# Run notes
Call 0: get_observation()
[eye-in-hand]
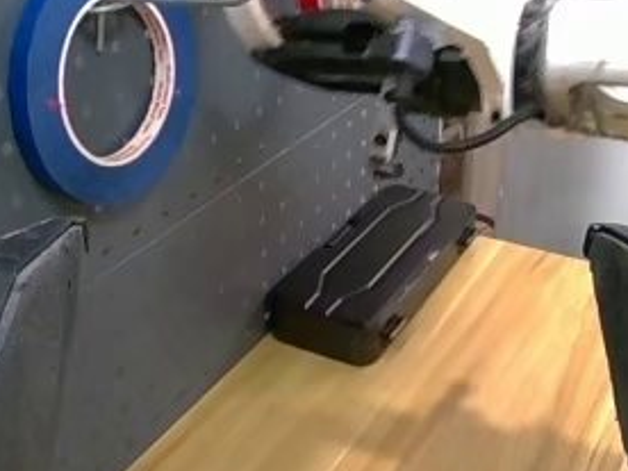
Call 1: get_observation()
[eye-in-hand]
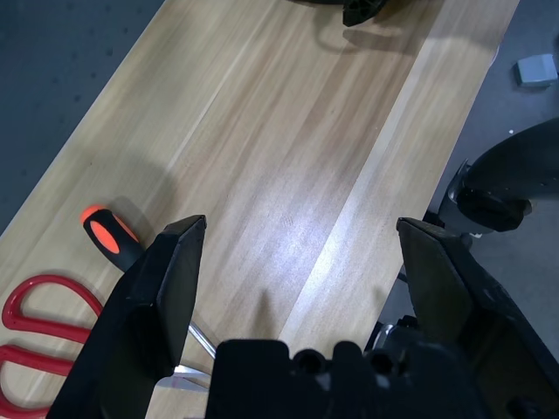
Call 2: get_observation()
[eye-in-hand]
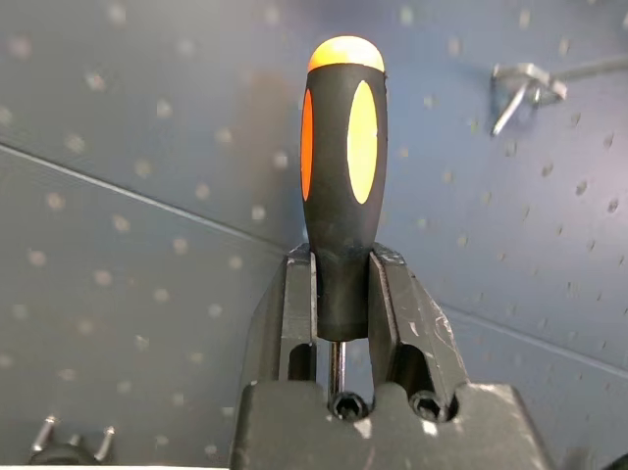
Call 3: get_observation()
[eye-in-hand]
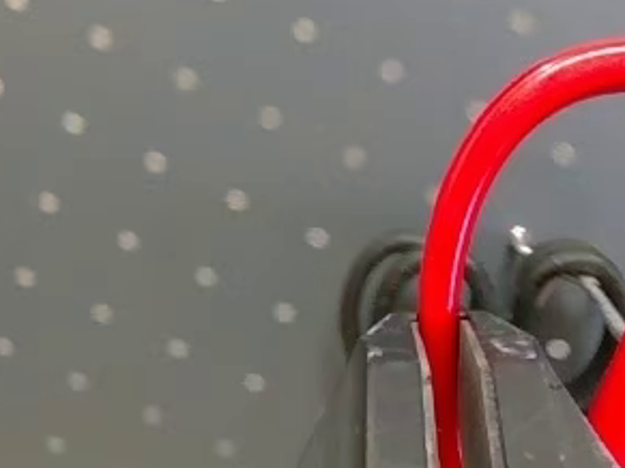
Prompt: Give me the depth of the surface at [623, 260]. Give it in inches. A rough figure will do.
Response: 9 inches

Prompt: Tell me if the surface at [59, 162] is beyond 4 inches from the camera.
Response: yep

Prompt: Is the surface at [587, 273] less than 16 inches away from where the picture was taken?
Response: yep

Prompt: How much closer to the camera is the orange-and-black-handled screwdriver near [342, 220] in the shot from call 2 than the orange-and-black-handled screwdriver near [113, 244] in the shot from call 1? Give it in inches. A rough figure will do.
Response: 5 inches

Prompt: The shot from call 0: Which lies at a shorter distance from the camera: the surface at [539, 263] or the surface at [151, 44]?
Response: the surface at [151, 44]

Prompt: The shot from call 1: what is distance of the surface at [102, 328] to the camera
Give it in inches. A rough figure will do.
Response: 3 inches

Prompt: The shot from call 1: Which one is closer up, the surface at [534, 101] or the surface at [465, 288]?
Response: the surface at [465, 288]

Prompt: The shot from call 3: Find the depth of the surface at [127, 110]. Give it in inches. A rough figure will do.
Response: 9 inches

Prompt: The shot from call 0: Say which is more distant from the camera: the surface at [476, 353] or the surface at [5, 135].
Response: the surface at [476, 353]

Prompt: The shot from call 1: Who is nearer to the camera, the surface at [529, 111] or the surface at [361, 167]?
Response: the surface at [361, 167]

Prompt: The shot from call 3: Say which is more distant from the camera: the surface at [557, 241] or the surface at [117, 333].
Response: the surface at [117, 333]

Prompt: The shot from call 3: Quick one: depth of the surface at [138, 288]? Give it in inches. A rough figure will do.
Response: 10 inches

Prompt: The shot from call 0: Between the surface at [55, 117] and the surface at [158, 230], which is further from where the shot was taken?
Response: the surface at [158, 230]

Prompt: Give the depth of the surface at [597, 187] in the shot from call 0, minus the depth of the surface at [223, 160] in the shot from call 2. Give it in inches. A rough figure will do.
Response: 34 inches

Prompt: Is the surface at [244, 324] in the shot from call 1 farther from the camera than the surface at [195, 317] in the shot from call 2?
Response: yep

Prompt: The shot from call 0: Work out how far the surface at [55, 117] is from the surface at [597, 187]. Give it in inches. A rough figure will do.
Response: 31 inches

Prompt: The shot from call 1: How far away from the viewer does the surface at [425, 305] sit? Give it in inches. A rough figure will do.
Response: 4 inches

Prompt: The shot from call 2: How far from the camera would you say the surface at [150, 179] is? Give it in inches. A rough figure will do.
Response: 6 inches

